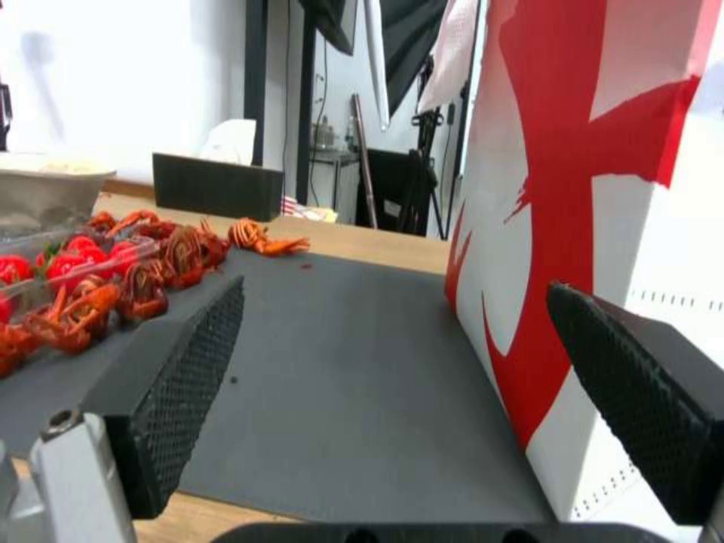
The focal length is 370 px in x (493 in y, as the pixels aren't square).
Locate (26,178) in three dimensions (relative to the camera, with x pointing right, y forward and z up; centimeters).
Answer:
(-40.2, 43.0, 8.6)

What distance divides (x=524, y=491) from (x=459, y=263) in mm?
186

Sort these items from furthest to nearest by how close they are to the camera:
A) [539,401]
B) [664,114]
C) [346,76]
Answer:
1. [346,76]
2. [539,401]
3. [664,114]

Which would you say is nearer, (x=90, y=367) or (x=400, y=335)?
(x=90, y=367)

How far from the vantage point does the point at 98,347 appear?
0.897 feet

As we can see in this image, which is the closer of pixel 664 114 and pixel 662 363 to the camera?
pixel 662 363

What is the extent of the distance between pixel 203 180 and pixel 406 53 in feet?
2.781

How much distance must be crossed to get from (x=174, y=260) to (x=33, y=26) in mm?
751

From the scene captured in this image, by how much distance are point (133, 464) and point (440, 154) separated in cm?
263.0

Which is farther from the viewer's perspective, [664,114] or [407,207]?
[407,207]

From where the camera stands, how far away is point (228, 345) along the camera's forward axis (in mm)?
107

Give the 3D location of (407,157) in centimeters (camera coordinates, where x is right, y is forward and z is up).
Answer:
(31.1, 258.6, 61.5)

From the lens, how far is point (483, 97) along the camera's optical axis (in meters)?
0.306

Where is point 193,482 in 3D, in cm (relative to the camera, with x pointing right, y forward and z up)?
(-8.7, 18.6, -8.0)

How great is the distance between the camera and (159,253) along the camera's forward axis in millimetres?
398

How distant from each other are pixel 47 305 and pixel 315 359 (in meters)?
0.206

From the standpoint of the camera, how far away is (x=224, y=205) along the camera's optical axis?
2.342ft

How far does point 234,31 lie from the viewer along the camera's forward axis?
929mm

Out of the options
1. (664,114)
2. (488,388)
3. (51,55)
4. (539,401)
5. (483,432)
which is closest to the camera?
(664,114)

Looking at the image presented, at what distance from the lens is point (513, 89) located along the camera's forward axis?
24.8cm

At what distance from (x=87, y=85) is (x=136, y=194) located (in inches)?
8.58

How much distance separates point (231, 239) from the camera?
54.1 cm

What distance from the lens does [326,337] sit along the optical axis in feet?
1.106
